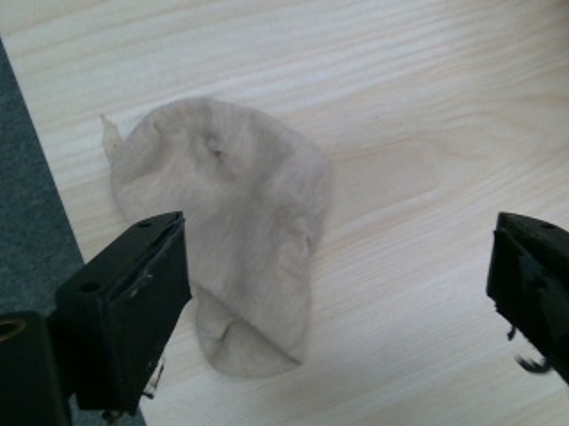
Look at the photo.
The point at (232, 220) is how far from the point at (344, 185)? 2.3 inches
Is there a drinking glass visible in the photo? No, there is no drinking glass visible in the photo.
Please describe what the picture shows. The picture shows a crumpled beige piece of fabric lying on a light wooden surface, with black gripper parts at the left and right edges and a dark grey area at the far left.
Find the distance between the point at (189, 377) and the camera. 7.3 inches
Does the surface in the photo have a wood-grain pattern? Yes, the surface has a light wood-grain pattern.
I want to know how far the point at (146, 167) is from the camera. 7.3 inches
